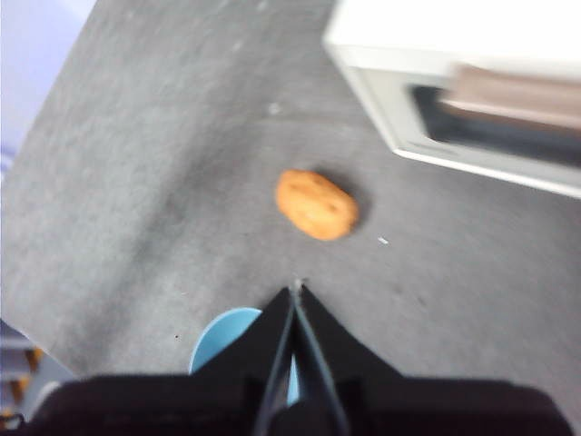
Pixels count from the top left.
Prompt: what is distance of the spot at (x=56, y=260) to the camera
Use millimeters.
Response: 624mm, roughly.

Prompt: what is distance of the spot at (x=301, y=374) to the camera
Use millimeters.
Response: 109mm, roughly.

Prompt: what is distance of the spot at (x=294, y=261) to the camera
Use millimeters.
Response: 452mm, roughly.

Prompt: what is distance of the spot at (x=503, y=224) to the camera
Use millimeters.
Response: 371mm, roughly.

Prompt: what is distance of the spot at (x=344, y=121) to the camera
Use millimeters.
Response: 476mm, roughly.

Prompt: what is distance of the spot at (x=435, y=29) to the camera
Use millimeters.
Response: 231mm, roughly.

